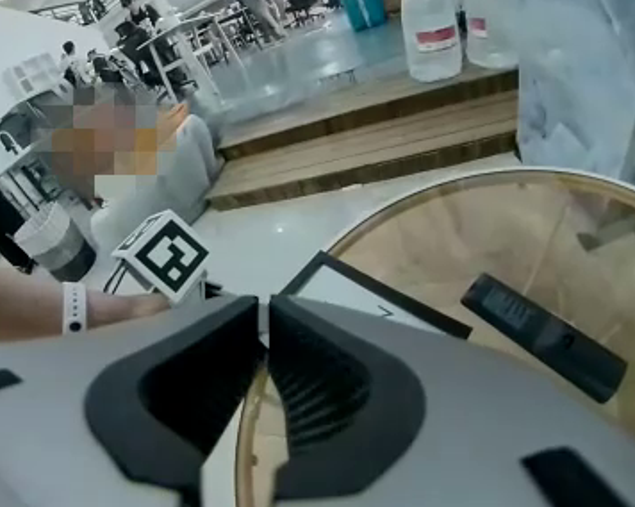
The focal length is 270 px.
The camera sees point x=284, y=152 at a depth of 132.8 centimetres.
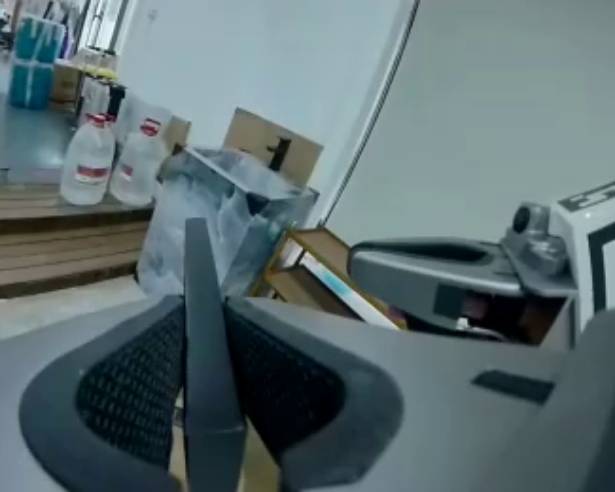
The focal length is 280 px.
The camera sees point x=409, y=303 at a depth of 18.7 centimetres.
